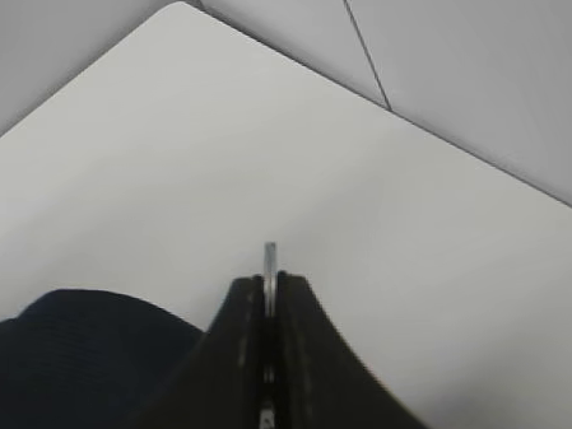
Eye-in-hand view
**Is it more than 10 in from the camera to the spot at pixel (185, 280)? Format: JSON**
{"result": true}

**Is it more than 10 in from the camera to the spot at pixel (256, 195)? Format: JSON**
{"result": true}

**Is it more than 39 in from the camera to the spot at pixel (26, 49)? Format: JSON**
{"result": false}

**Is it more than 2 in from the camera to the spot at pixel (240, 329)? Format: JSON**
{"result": true}

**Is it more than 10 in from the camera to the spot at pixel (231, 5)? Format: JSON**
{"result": true}

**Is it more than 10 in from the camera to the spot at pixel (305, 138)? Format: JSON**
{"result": true}

